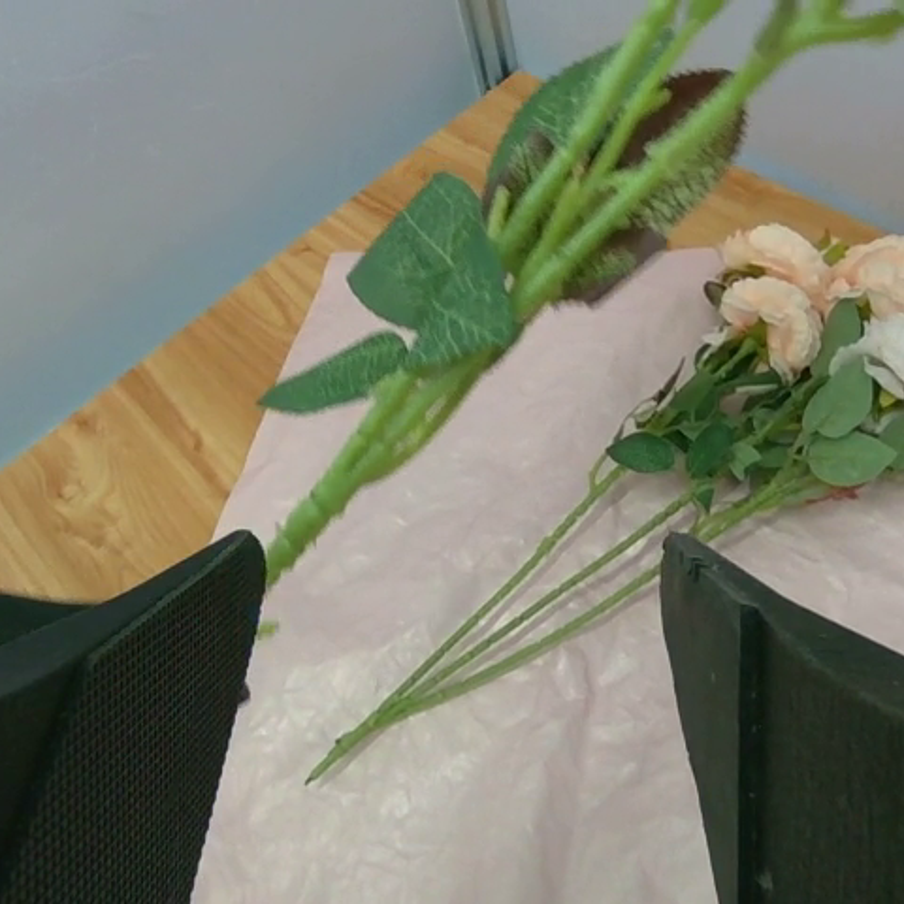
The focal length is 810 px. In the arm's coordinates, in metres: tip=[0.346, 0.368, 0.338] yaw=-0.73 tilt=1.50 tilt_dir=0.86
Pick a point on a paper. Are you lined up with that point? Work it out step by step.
Paper: pixel (515, 801)
Going straight down, the gripper lands at: (591, 850)
Error right in the picture ≈ -0.038 m
Error up in the picture ≈ 0.024 m
Picture right, in the arm's axes = (cos(yaw), sin(yaw)) = (cos(-0.73), sin(-0.73)) = (0.745, -0.667)
Picture up, in the arm's axes = (-sin(yaw), cos(yaw)) = (0.667, 0.745)
Move = error right × picture right + error up × picture up = -0.038 × (0.745, -0.667) + 0.024 × (0.667, 0.745) = (-0.012, 0.043) m
New position = tip + move = (0.346, 0.368) + (-0.012, 0.043) = (0.334, 0.411) m
Distance to move = √((-0.012)² + 0.043²) = 0.045 m
Lined up (within 0.02 m)? 0.045 ≥ 0.02, so no
